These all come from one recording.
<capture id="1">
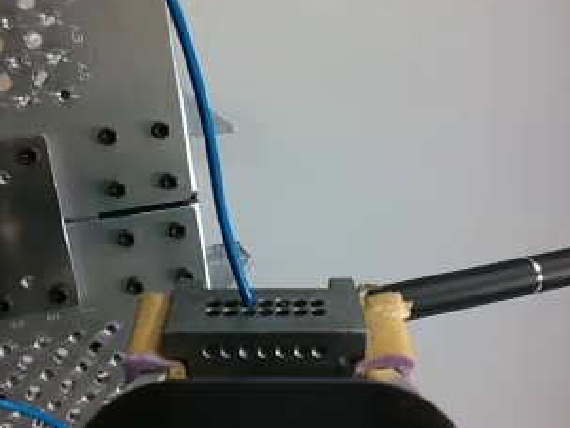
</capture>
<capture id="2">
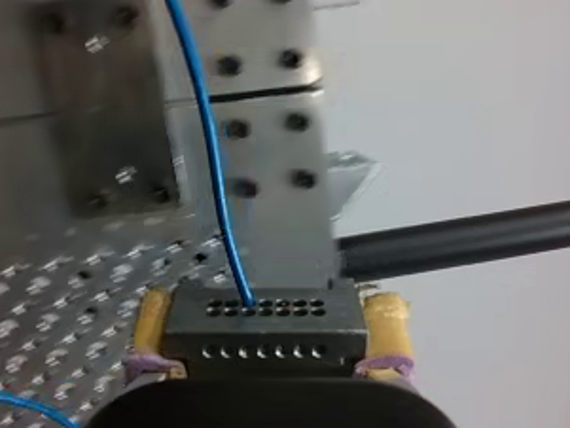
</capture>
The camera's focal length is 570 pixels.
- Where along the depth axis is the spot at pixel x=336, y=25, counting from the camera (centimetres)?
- around 30.9 centimetres
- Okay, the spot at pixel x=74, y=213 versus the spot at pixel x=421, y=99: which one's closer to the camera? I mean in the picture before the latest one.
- the spot at pixel x=74, y=213
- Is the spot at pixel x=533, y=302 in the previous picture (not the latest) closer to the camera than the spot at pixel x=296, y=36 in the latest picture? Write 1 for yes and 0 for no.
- 0
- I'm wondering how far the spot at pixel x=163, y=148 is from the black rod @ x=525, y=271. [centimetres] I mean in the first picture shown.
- around 29.4 centimetres
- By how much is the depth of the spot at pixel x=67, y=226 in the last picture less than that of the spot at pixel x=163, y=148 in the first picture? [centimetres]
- 6.1 centimetres
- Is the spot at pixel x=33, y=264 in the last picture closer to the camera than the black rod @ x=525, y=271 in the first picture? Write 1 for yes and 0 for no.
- 1
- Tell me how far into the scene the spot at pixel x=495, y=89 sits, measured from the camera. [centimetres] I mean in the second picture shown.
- around 33.8 centimetres
